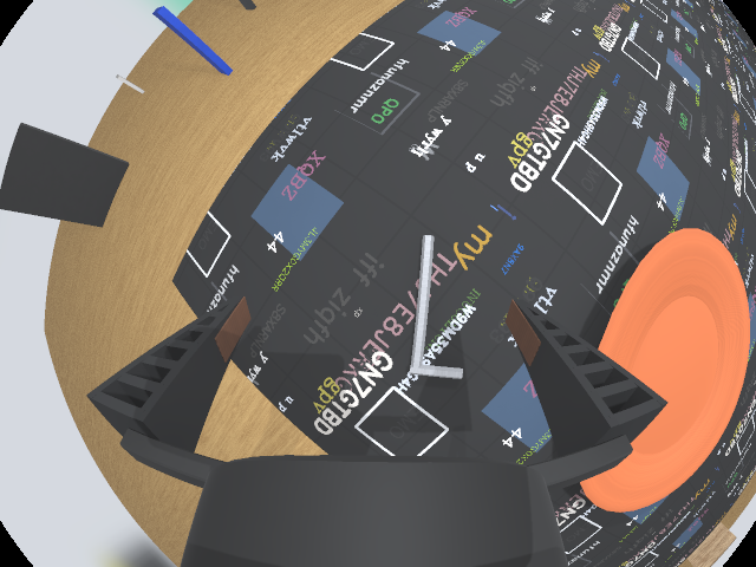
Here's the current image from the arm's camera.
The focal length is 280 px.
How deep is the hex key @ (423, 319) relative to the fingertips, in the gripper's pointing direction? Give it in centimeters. 3.4
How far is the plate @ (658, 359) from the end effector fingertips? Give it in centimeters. 18.7
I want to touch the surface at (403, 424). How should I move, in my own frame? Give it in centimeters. right: 1.5, then down: 8.7, then forward: 0.7
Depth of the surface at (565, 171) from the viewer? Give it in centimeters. 13.1
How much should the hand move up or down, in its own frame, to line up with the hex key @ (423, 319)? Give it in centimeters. down: 2.9
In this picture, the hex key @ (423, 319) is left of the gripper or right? right
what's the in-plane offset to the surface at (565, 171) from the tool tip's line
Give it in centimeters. right: 11.2, then up: 5.1
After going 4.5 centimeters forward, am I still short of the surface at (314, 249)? Yes
